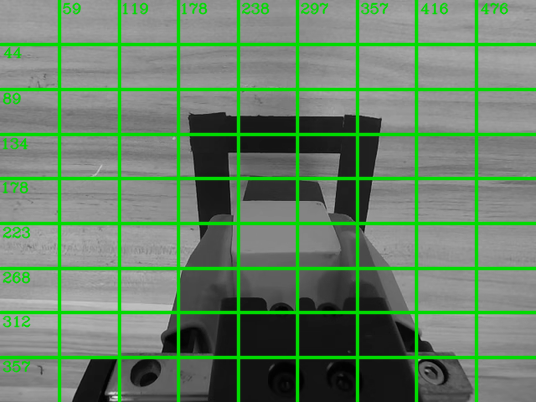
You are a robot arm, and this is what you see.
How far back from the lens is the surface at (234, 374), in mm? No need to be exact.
Approximately 65 mm
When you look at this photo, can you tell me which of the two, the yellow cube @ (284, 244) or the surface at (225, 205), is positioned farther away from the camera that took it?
The surface at (225, 205)
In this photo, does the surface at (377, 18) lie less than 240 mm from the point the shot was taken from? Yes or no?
Yes
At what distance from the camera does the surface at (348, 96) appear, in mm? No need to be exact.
Approximately 169 mm
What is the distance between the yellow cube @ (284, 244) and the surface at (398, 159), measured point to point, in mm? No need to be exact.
Approximately 100 mm
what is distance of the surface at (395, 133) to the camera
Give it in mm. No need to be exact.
Approximately 176 mm
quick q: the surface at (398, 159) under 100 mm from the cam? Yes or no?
No
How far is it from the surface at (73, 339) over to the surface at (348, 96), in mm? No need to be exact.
Approximately 258 mm
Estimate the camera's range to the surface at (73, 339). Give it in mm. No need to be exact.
Approximately 246 mm
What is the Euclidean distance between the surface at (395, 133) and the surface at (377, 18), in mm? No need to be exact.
Approximately 57 mm
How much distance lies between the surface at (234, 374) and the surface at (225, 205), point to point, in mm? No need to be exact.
Approximately 137 mm
